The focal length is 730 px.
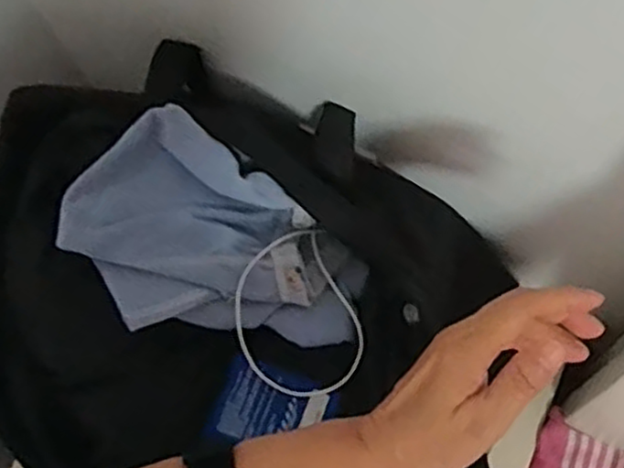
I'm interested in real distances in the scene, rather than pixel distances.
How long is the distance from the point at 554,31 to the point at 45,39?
457 millimetres

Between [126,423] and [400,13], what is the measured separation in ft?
1.419

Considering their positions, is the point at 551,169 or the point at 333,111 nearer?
the point at 333,111

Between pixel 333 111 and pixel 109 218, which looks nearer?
pixel 109 218

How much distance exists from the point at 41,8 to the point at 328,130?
240mm

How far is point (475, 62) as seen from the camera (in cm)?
72.7

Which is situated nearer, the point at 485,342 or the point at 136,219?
the point at 485,342

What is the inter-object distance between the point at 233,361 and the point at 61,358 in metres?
0.132

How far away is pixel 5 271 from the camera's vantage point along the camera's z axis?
2.099 ft

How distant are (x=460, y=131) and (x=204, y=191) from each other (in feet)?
0.757

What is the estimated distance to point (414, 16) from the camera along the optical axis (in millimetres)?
692

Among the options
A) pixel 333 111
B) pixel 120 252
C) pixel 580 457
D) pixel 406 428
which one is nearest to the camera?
pixel 406 428

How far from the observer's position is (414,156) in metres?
0.683

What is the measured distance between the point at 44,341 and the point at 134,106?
0.645 ft

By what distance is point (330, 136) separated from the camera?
645mm

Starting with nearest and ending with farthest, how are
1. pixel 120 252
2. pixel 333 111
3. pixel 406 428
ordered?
pixel 406 428, pixel 120 252, pixel 333 111

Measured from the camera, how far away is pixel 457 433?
0.329 m

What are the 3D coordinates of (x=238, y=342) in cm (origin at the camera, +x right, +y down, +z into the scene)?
(-5.6, 8.6, 57.8)

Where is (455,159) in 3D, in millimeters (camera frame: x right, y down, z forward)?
(134, -68, 671)

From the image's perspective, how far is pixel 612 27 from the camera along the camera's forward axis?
707 mm

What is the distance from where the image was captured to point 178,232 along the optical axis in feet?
1.891

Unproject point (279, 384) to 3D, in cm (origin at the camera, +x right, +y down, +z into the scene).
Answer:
(-2.5, 12.0, 58.0)

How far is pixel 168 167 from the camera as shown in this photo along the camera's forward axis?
57.6cm
